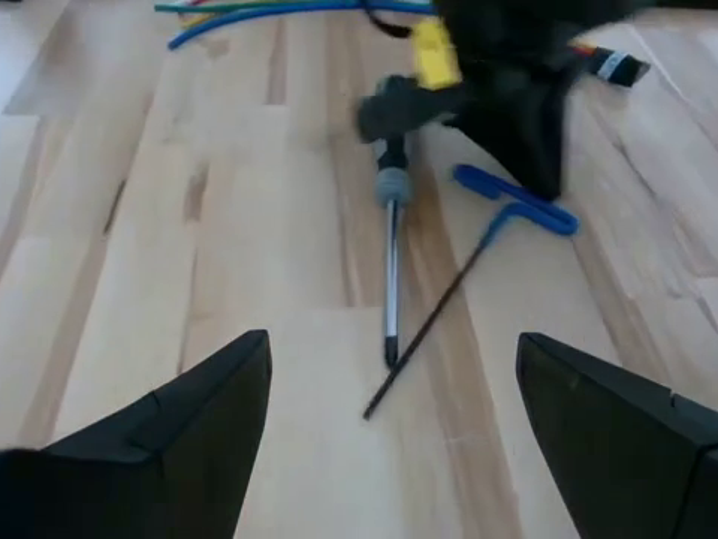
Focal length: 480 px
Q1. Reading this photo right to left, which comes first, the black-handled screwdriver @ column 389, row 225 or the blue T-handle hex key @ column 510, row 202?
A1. The blue T-handle hex key.

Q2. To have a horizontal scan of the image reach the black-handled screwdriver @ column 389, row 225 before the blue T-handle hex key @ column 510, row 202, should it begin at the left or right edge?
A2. Left.

